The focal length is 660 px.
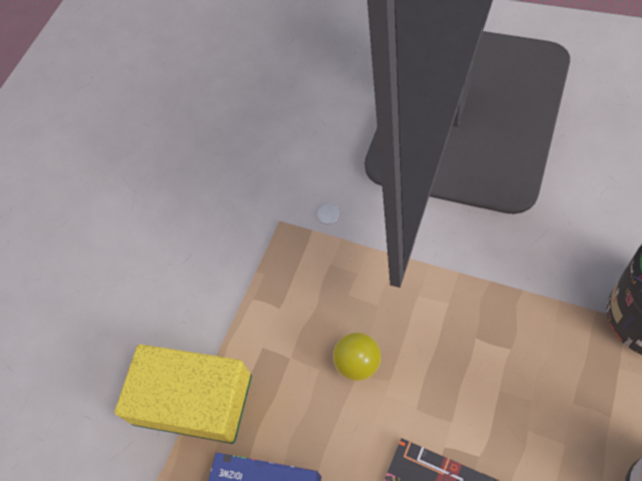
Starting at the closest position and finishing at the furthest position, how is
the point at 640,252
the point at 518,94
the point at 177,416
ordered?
1. the point at 640,252
2. the point at 177,416
3. the point at 518,94

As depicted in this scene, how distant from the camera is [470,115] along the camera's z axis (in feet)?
2.19

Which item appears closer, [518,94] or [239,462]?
[239,462]

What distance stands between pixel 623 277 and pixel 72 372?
1.560ft

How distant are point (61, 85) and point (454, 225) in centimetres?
48.8

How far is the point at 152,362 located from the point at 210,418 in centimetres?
7.1

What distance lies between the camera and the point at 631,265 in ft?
1.61

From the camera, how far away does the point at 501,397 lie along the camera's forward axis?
1.757ft

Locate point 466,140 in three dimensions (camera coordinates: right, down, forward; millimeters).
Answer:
(144, -99, 653)

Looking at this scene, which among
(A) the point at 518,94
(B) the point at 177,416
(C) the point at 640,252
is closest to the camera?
(C) the point at 640,252

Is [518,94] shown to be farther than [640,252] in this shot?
Yes

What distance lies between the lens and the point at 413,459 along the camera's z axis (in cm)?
51.1

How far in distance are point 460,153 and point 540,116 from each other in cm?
9.0

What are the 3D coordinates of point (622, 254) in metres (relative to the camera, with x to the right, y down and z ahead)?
(0.267, 0.012, 0.585)

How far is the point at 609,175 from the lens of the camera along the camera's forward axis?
24.61 inches

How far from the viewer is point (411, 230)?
0.45 metres

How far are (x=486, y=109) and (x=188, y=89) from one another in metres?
0.33

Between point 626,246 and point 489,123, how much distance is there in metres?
0.18

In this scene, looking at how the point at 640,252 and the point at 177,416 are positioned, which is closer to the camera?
the point at 640,252

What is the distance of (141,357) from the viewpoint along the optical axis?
21.60 inches

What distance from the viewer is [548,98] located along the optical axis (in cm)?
66.5

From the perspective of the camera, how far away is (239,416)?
0.55 meters

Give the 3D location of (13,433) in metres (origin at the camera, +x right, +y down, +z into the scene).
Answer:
(-0.268, 0.168, 0.575)
